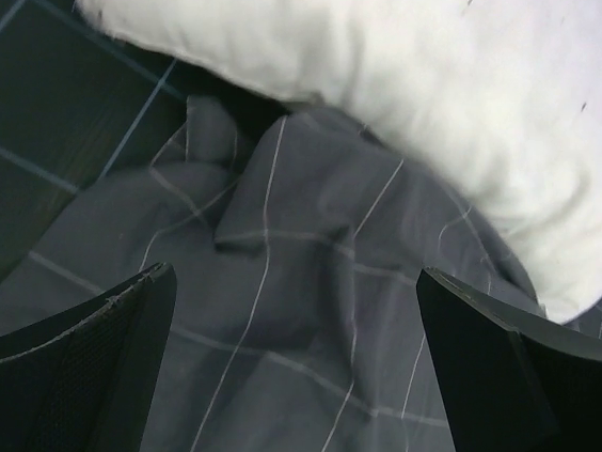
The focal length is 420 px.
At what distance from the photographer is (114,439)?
10.1 cm

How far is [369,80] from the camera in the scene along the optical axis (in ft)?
0.98

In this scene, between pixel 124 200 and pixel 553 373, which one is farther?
pixel 124 200

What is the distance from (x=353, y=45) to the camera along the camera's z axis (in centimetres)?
28.1

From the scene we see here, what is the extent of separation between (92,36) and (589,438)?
0.37 m

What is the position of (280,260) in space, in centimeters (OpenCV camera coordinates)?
(-1.5, 2.5, 30.5)

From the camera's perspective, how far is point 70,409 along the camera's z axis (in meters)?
0.08

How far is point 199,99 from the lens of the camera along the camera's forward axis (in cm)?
35.5

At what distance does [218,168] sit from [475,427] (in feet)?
0.89

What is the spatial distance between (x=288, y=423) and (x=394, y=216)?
0.16 metres

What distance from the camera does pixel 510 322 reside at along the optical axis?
90mm

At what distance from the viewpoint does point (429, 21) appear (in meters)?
0.28

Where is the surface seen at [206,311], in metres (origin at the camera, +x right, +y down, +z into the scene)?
(-0.068, 0.062, 0.305)

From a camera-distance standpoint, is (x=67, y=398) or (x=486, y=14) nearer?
(x=67, y=398)

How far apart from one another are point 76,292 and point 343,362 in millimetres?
196

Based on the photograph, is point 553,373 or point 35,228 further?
point 35,228

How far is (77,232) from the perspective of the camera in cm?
30.3

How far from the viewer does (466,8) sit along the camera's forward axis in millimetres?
292

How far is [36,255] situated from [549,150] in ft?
1.36

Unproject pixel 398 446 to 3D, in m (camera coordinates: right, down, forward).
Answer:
(0.075, 0.169, 0.319)

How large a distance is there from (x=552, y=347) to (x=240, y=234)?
24.3 centimetres
